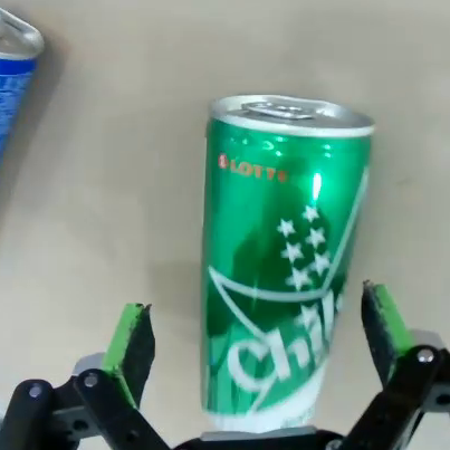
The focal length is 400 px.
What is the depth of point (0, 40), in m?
0.120
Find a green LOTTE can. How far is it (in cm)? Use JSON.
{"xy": [285, 276], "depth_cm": 11.3}
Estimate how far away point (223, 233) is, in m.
0.116
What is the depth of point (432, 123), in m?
0.140
